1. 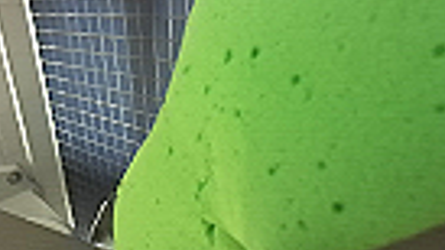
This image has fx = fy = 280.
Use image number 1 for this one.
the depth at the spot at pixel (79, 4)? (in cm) 78.5
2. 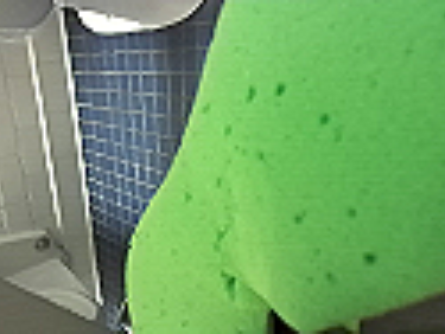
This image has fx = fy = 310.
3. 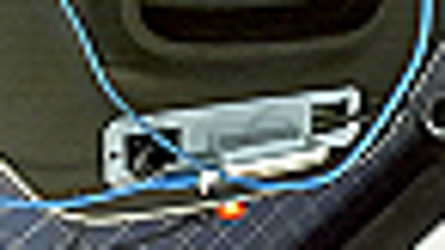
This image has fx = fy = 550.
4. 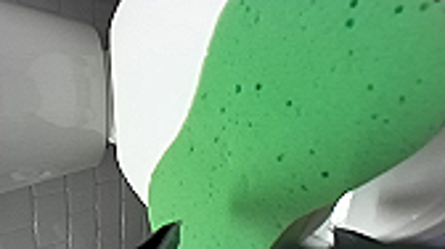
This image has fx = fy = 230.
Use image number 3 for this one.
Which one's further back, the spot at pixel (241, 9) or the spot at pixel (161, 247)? spot at pixel (161, 247)
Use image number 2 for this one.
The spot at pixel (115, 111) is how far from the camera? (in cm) 90.5
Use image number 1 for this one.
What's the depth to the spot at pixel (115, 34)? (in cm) 74.7
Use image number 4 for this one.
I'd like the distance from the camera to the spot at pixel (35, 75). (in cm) 36.1
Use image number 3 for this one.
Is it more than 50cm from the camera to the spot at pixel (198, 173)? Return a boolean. false
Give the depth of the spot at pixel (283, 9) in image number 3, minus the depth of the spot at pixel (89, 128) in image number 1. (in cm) -51.1
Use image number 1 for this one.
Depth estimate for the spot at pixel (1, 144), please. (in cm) 94.4
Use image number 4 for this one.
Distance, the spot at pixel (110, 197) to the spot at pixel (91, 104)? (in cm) 42.9
